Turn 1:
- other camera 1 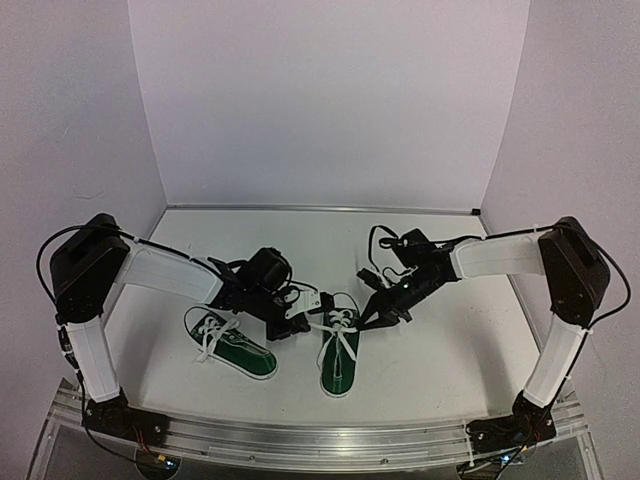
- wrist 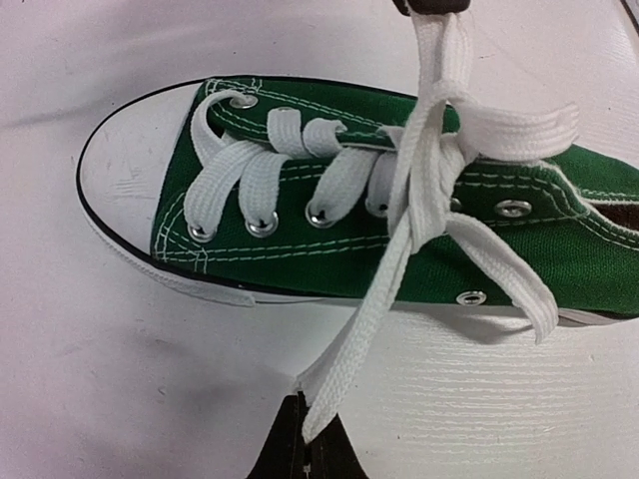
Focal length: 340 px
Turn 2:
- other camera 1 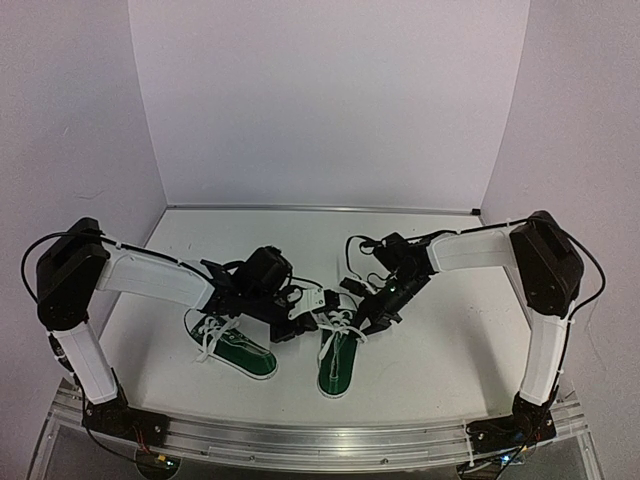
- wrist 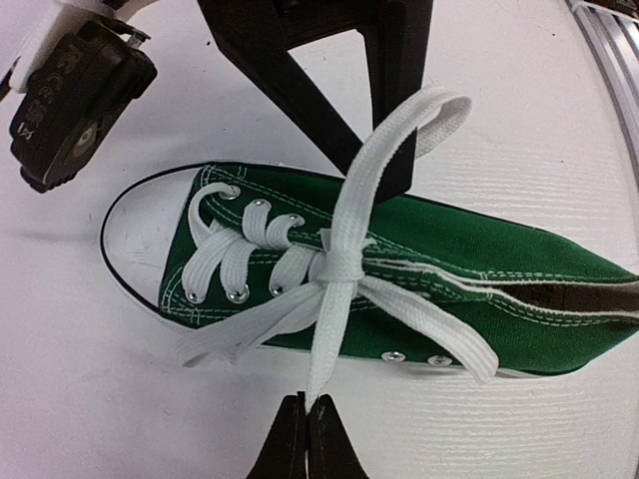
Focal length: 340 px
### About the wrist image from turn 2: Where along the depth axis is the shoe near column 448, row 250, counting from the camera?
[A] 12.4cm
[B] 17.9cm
A

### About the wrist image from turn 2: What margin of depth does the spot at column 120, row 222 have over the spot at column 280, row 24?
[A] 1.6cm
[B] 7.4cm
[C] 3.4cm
B

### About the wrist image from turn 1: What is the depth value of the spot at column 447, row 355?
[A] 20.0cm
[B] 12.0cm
B

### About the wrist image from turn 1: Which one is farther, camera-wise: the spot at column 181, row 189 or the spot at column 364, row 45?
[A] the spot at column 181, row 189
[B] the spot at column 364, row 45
B

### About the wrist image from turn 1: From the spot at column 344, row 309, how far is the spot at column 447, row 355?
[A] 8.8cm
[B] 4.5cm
B

